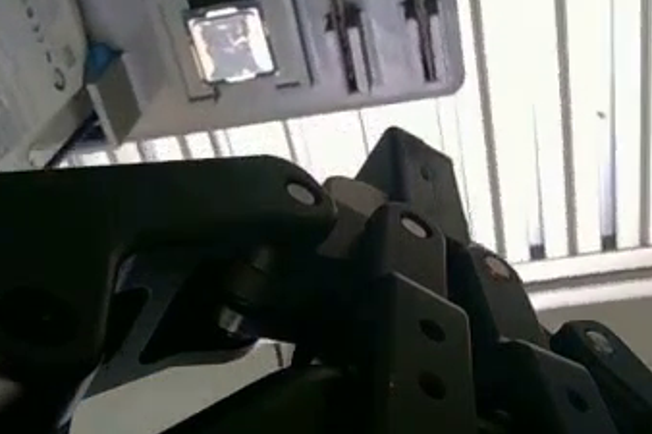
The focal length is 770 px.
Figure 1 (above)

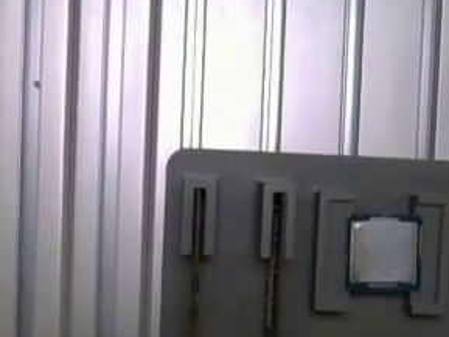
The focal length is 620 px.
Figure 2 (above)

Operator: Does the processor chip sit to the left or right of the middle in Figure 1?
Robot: left
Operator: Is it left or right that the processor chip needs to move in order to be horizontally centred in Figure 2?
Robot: left
